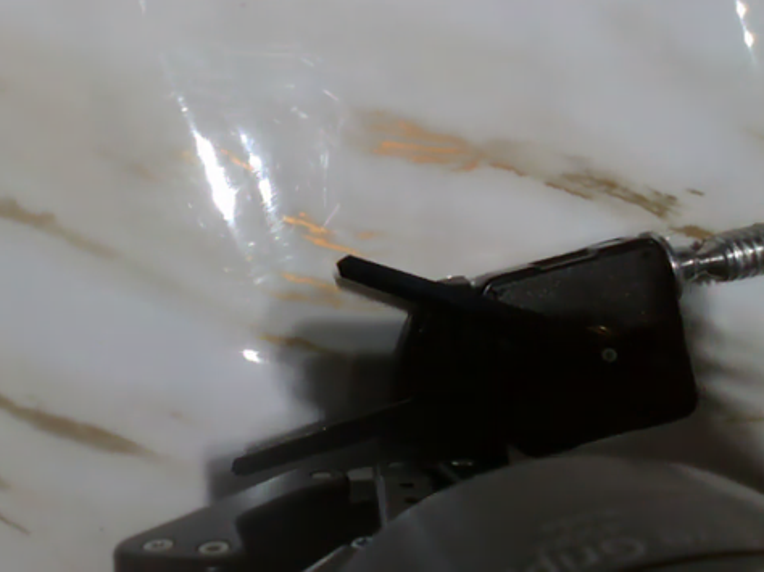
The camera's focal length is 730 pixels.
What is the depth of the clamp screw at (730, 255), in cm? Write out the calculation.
True size: about 1.5 cm
Endpoints: (725, 232), (736, 279)
Apparent size = sqrt((736 - 725)^2 + (279 - 232)^2) = 48 px
Distance from the camera = focal length * true size / apparent size = 730 * 1.5 / 48 = 22.8 cm
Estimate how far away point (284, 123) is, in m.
0.237
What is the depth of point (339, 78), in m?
0.237
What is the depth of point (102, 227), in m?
0.239
